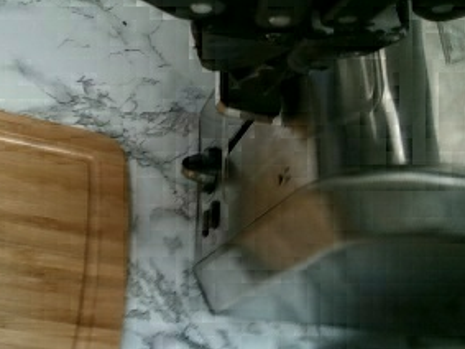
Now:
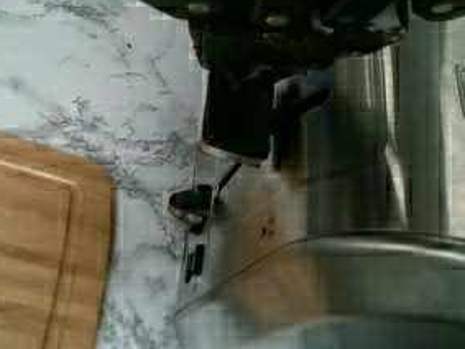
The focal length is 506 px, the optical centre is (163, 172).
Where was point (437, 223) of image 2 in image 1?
[430, 156]
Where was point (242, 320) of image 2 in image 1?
[263, 259]
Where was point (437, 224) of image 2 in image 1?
[430, 157]
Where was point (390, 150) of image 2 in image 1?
[387, 96]
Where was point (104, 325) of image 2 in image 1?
[130, 282]
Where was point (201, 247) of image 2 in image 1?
[216, 203]
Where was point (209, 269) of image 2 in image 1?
[226, 221]
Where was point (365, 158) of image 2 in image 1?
[365, 106]
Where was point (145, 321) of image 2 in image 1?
[166, 276]
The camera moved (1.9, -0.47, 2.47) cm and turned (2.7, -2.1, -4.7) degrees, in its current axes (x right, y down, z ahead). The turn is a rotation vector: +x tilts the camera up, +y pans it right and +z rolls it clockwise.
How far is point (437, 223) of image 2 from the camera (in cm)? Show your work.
Same point in image 1: (430, 156)
Lens distortion: small
Without the rotation = (430, 156) rotated by (-2.7, 2.1, 4.7) degrees = (454, 203)
Shift in y = 203 − 223 = -20 px
Pixels from centre = 203 − 172 = 31 px
Depth = (focal length × move down − pixels from centre × move ahead) / shift = (506 × (-0.47) − 31 × 2.47) / (-20) = (-237.82 − 76.57) / (-20) = -314.39 / (-20) = 15.7 cm
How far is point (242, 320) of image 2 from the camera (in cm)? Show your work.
Same point in image 1: (263, 259)
Lens distortion: small
Without the rotation = (263, 259) rotated by (-2.7, 2.1, 4.7) degrees = (275, 293)
Shift in x = 275 − 242 = 33 px
Pixels from centre = 275 − 163 = 112 px
Depth = (focal length × move right − pixels from centre × move ahead) / shift = (506 × 1.9 − 112 × 2.47) / 33 = (961.4 − 276.64) / 33 = 684.76 / 33 = 20.8 cm
